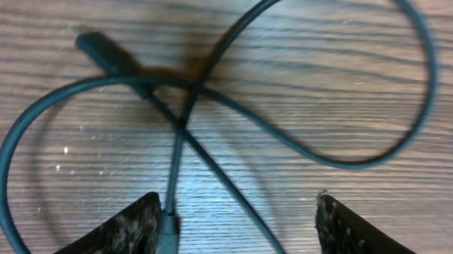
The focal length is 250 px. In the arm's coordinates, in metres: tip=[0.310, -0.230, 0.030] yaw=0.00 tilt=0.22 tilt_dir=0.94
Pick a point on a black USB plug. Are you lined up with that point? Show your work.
Black USB plug: pixel (114, 60)
Going straight down, the gripper lands at: (230, 162)
Offset right in the image ≈ -0.052 m
Offset up in the image ≈ 0.054 m
Image right, in the arm's axes = (cos(yaw), sin(yaw)) = (cos(0.00), sin(0.00)) = (1.000, 0.000)
Image up, in the arm's axes = (-sin(yaw), cos(yaw)) = (0.000, 1.000)
Move = offset right × image right + offset up × image up = -0.052 × (1.000, 0.000) + 0.054 × (0.000, 1.000) = (-0.052, 0.054) m
Goal = tip + move = (0.310, -0.230) + (-0.052, 0.054) = (0.258, -0.176) m
Length of the move = √((-0.052)² + 0.054²) = 0.075 m
Lined up (within 0.02 m)? 0.075 ≥ 0.02, so no
